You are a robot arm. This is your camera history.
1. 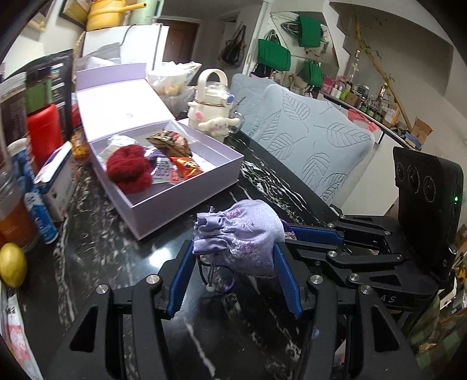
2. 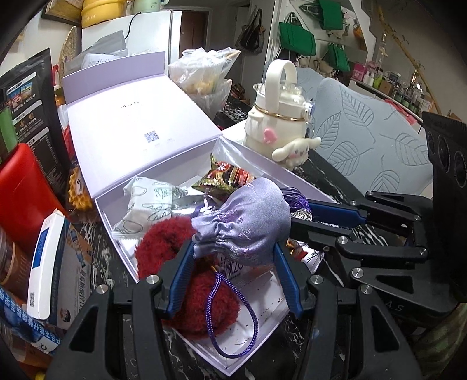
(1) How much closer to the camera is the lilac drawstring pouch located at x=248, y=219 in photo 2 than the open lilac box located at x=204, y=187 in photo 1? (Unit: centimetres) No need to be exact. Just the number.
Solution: 17
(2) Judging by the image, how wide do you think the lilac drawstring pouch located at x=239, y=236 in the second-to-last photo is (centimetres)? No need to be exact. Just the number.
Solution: 5
